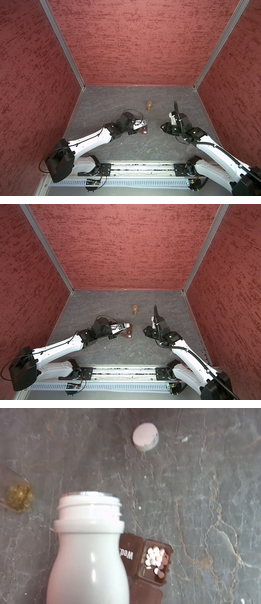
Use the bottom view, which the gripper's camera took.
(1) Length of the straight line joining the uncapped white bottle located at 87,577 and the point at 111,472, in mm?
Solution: Approximately 218 mm
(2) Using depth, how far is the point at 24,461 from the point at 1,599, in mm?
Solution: Approximately 214 mm
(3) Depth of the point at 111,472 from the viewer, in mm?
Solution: Approximately 275 mm
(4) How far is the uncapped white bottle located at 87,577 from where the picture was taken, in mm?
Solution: Approximately 68 mm
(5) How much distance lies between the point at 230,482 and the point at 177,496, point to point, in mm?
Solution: Approximately 52 mm
